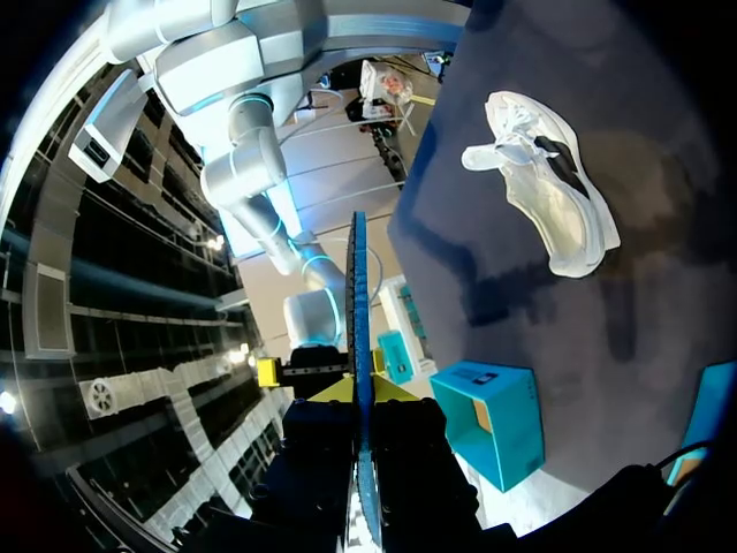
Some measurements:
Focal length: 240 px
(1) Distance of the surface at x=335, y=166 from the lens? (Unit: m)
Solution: 2.48 m
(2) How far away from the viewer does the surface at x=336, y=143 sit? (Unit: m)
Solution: 2.53 m
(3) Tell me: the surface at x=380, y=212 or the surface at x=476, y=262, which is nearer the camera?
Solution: The surface at x=476, y=262
